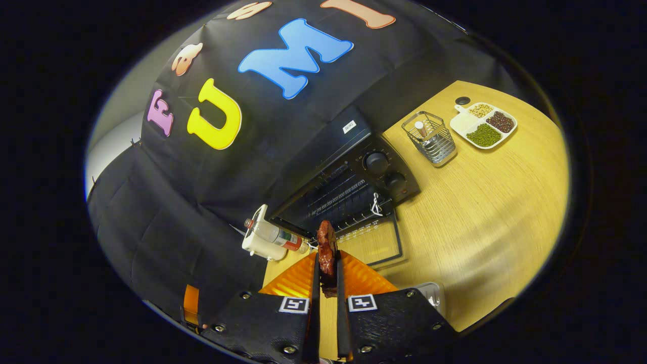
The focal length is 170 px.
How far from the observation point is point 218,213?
0.90 metres

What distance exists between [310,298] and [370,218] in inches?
11.01

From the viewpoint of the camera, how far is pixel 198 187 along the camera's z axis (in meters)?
0.78

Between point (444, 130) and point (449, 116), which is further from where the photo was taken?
point (449, 116)

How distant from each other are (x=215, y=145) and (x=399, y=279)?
32.96 inches

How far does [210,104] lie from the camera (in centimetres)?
46.8

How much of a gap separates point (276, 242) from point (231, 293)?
85.2cm

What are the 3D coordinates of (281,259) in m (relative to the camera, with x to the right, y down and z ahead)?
(-0.180, 0.342, 0.581)

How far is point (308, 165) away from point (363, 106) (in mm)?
330

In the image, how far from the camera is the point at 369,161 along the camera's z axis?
24.8 centimetres

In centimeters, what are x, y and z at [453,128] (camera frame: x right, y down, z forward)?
(30.5, -15.4, 27.3)

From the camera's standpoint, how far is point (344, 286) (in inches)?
3.13

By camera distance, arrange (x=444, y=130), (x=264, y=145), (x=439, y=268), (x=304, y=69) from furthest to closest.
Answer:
1. (x=264, y=145)
2. (x=304, y=69)
3. (x=444, y=130)
4. (x=439, y=268)

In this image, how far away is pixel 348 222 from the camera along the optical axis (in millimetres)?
356

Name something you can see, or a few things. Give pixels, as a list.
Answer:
- electric oven (349, 187)
- counter (485, 212)

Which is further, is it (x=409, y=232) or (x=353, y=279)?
(x=409, y=232)

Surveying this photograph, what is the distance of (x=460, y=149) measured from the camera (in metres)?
0.25

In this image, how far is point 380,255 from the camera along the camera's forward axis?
270 mm
